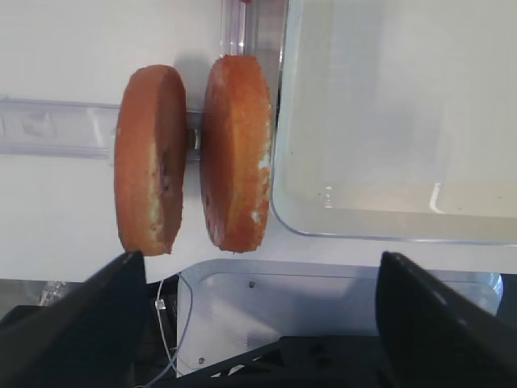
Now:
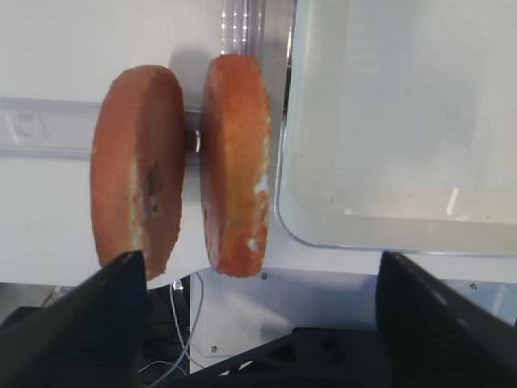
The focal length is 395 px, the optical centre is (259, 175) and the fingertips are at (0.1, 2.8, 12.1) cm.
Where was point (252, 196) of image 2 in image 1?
[256, 172]
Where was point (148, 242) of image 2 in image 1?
[162, 214]
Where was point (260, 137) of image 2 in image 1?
[262, 120]
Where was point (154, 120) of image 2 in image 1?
[167, 110]
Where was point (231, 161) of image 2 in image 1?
[238, 141]
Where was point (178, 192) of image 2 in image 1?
[180, 185]
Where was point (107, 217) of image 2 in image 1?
[130, 190]
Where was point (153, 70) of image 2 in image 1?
[165, 69]
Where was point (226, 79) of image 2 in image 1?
[231, 73]
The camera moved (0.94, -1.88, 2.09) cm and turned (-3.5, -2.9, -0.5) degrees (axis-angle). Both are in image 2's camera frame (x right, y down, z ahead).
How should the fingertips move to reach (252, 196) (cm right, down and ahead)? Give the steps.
In image 1: (256, 172)
Lens distortion: small
Without the rotation = (256, 172) rotated by (3.5, 2.9, 0.5) degrees = (276, 148)
Parallax in y = 148 − 196 = -48 px
Pixels from centre = 148 − 175 = -27 px
Depth = (focal length × move down − pixels from centre × move ahead) / parallax = (395 × (-1.88) − (-27) × 2.09) / (-48) = (-742.6 − (-56.43)) / (-48) = -686.17 / (-48) = 14.3 cm
Right of the camera = (x − centre x) × depth / focal length = (252 − 259) × 14.3 / 395 = -0.3 cm
Down from the camera = (y − centre y) × depth / focal length = (196 − 175) × 14.3 / 395 = 0.8 cm
From the fingertips = (right, down, depth) − fingertips = (-0.3, 0.8, 14.3) − (0.1, 2.8, 12.1) = (-0.4, -2.0, 2.2) cm
Would closing now pinch that exact spot? no
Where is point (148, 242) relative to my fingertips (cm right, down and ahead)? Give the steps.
In image 1: (162, 214)
Lens distortion: small
Without the rotation = (162, 214) rotated by (3.5, 2.9, 0.5) degrees = (183, 189)
Parallax in y = 189 − 242 = -53 px
Pixels from centre = 189 − 175 = 14 px
Depth = (focal length × move down − pixels from centre × move ahead) / parallax = (395 × (-1.88) − 14 × 2.09) / (-53) = (-742.6 − 29.26) / (-53) = -771.86 / (-53) = 14.6 cm
Right of the camera = (x − centre x) × depth / focal length = (148 − 259) × 14.6 / 395 = -4.1 cm
Down from the camera = (y − centre y) × depth / focal length = (242 − 175) × 14.6 / 395 = 2.5 cm
From the fingertips = (right, down, depth) − fingertips = (-4.1, 2.5, 14.6) − (0.1, 2.8, 12.1) = (-4.2, -0.3, 2.5) cm
Would closing now pinch that exact spot? no
